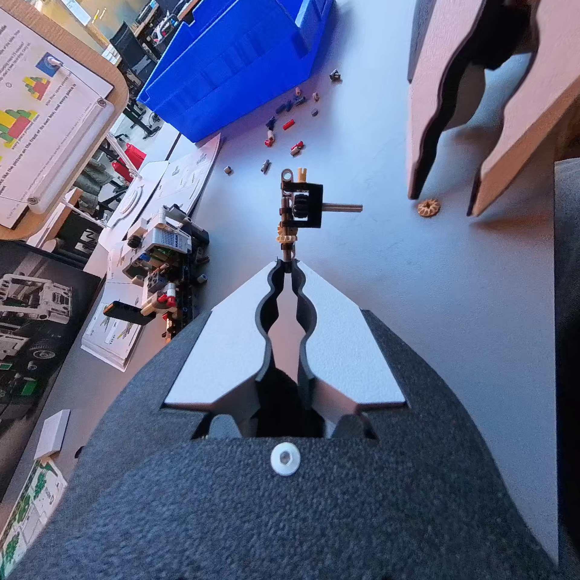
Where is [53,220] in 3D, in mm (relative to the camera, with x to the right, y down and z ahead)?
(-1370, -399, 1407)

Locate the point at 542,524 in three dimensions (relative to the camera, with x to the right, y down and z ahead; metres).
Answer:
(0.095, 0.088, 0.091)

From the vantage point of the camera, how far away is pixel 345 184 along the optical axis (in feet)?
0.700

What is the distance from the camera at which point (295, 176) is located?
257mm

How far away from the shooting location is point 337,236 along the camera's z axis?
0.197 metres

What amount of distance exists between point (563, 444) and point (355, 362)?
3.99 inches

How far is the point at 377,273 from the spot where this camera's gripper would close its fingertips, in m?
0.061

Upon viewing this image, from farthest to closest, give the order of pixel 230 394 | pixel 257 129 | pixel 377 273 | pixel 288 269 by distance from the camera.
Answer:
pixel 257 129 > pixel 377 273 > pixel 288 269 > pixel 230 394

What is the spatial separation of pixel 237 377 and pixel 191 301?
21.0 cm

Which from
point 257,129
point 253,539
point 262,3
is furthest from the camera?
point 257,129

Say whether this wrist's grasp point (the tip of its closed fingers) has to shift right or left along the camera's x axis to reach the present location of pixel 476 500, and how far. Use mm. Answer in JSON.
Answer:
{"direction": "right", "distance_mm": 36}

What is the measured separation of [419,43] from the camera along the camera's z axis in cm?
13.4

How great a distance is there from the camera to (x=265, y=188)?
0.919 feet

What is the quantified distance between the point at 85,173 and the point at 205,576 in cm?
399.3

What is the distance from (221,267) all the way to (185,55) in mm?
292

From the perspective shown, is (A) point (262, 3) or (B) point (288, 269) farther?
(A) point (262, 3)

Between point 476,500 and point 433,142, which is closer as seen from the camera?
point 476,500

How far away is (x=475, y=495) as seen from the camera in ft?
0.157

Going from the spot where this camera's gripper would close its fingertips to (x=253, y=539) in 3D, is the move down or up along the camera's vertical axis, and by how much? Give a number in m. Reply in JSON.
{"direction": "down", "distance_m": 0.055}

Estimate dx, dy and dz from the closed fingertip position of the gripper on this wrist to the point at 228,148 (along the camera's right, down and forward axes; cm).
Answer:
(-9.6, -20.6, 22.7)

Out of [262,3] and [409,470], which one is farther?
[262,3]

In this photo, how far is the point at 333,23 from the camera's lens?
1.130ft

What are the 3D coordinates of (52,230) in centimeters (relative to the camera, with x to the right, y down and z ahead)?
(-131.3, -33.0, 134.5)

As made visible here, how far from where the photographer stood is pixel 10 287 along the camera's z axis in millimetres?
371

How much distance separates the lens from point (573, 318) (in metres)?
0.110

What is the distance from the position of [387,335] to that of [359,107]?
0.840 ft

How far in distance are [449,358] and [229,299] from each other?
0.378 feet
